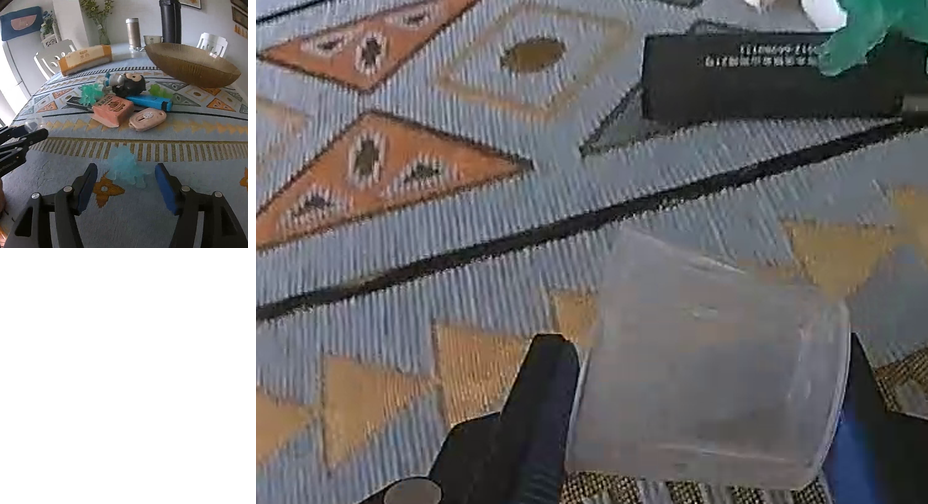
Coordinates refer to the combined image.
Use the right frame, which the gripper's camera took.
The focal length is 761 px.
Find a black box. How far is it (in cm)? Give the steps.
Location: (759, 75)
Opposite edges: (795, 33), (798, 119)
Size in pixels = sqrt((798 - 795)^2 + (119 - 33)^2) = 86 px
Real size: about 2.2 cm
Depth = focal length * real size / size in pixels = 761 * 2.2 / 86 = 19.5 cm
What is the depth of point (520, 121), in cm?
19.1
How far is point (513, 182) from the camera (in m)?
0.177
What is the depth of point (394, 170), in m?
0.181
